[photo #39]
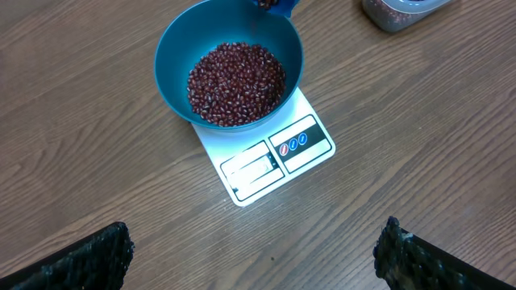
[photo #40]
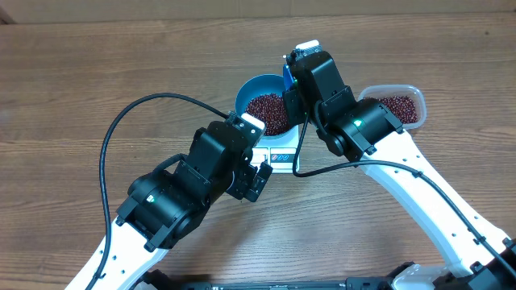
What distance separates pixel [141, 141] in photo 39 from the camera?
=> approx. 14.8 inches
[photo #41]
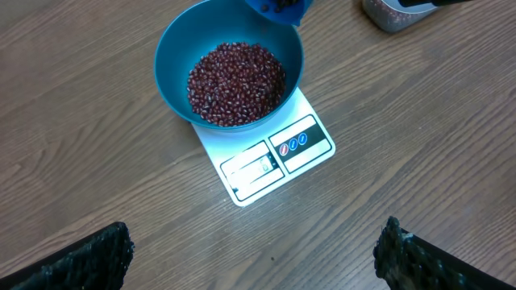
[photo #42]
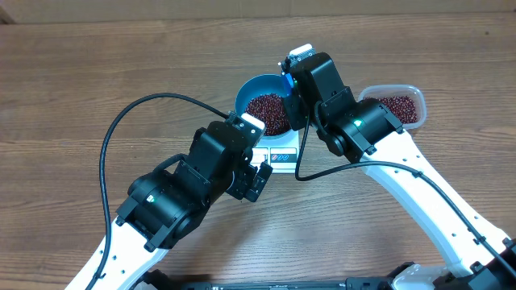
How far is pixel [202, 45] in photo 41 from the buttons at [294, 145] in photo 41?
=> approx. 7.1 inches
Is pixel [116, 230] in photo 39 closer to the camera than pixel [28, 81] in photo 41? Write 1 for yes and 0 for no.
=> 1
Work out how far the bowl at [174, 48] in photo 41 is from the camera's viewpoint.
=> approx. 12.5 inches
